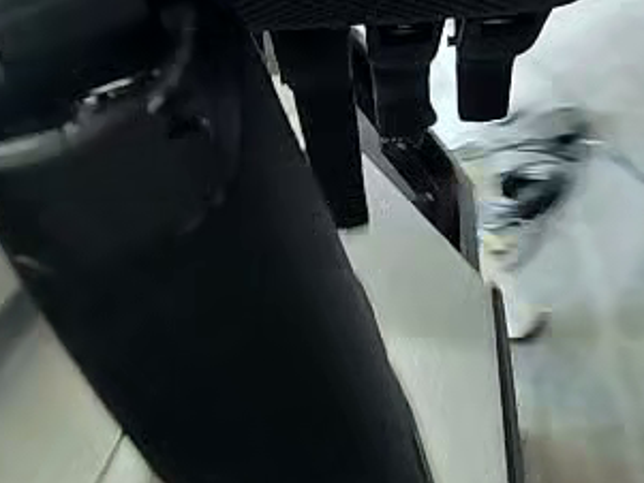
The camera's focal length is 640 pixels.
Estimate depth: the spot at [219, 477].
The distance between the lens and the spot at [219, 477] is 8.2 cm.
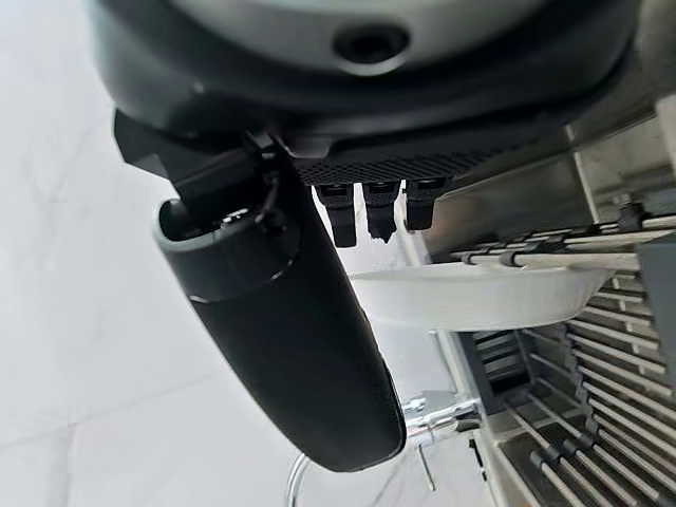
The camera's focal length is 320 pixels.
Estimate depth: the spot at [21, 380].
The distance between the lens and the spot at [21, 380] is 50.0 cm.
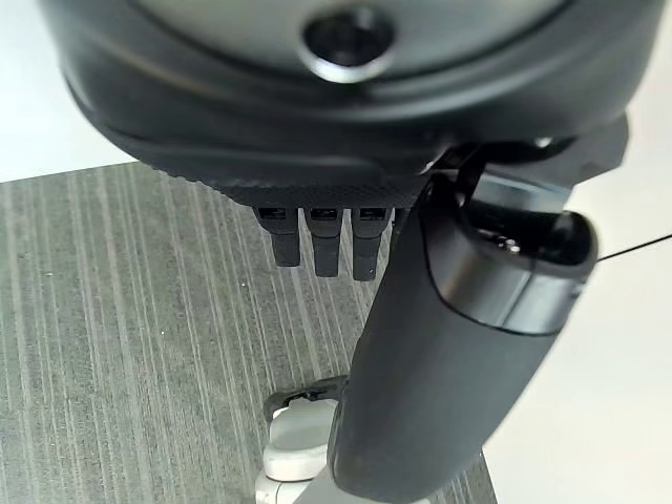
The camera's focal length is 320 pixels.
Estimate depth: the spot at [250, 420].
The distance between the lens and the spot at [250, 420] is 51.7 cm.
